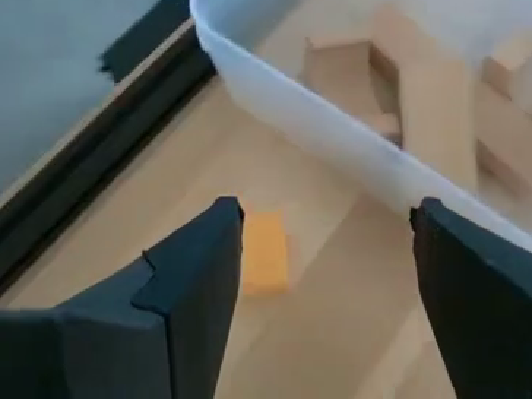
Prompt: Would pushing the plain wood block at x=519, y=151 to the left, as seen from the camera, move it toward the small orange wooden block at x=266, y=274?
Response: yes

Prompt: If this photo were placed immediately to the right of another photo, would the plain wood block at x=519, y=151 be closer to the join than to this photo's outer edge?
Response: no

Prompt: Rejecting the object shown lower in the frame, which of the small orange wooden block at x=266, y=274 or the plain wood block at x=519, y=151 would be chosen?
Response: the plain wood block

